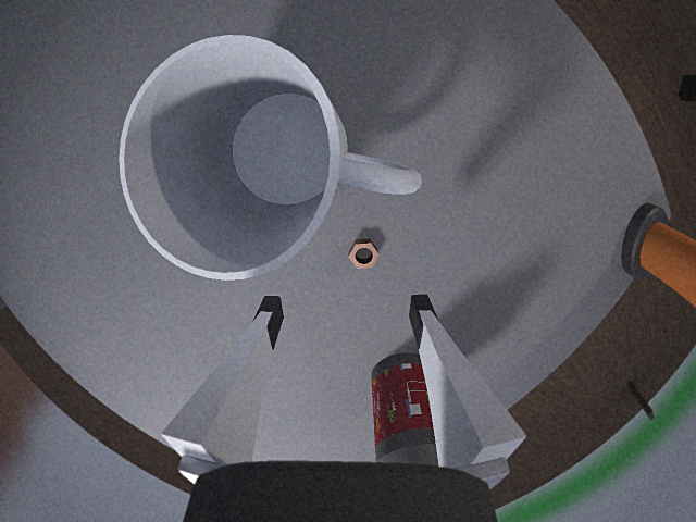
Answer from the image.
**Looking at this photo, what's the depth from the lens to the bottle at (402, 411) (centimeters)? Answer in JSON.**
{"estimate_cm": 19.1}

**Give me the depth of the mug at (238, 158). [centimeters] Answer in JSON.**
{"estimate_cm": 17.7}

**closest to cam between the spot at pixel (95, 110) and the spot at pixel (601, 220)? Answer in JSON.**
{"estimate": "spot at pixel (95, 110)"}

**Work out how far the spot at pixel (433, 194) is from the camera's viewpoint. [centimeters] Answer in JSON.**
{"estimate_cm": 19.0}

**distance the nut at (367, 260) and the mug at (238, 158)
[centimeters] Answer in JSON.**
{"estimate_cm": 12.0}

